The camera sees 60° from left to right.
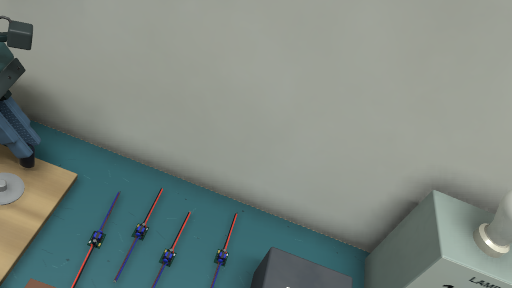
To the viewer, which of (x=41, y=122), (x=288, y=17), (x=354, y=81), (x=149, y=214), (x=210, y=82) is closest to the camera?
(x=288, y=17)

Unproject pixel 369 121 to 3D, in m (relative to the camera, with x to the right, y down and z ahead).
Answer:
(0.147, -0.029, 0.573)

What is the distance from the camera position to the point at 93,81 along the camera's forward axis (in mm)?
623

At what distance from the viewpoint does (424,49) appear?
0.495 m

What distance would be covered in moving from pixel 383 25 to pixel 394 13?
1.7 cm

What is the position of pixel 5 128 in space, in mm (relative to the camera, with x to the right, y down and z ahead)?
(-307, -19, 540)

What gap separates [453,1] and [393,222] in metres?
0.354

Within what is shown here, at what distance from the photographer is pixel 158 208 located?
654mm

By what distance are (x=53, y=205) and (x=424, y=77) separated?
0.500m

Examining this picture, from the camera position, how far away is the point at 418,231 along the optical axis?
0.584 m

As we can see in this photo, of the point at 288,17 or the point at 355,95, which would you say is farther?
the point at 355,95

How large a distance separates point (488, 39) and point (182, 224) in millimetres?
456

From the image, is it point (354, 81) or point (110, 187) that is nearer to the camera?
point (354, 81)

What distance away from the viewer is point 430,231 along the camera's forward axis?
55.5 cm

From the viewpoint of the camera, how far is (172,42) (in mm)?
556

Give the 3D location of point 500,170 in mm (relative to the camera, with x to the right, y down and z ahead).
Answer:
(322, 35, 581)

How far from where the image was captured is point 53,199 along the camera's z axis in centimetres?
59.5

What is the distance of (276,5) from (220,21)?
7.1cm

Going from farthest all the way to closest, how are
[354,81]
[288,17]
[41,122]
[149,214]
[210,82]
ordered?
[41,122] > [149,214] > [210,82] > [354,81] > [288,17]

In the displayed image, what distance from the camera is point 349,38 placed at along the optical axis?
0.505 metres

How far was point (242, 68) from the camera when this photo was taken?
1.836 feet

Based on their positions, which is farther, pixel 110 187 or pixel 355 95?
pixel 110 187

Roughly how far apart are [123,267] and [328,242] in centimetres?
32.4
